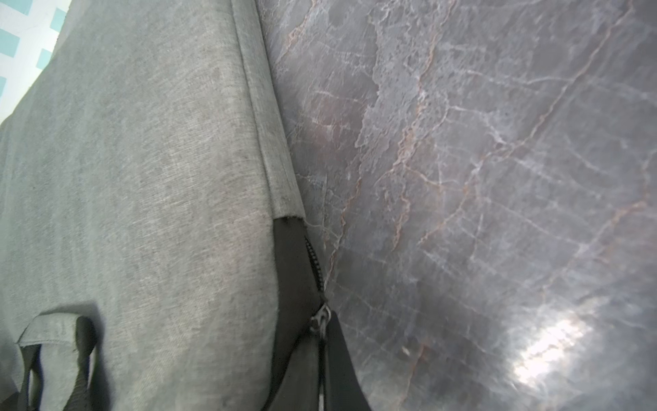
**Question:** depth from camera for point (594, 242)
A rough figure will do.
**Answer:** It's 0.08 meters away.

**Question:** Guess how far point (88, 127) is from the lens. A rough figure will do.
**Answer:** The camera is 0.16 meters from point (88, 127).

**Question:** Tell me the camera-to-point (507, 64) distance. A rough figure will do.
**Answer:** Maybe 0.09 meters.

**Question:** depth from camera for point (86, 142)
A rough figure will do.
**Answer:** Approximately 0.16 meters.

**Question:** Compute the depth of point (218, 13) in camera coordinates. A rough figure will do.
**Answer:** It's 0.12 meters away.

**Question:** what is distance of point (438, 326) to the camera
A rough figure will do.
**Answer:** I'd estimate 0.09 meters.

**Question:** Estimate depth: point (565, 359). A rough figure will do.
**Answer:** Approximately 0.08 meters.

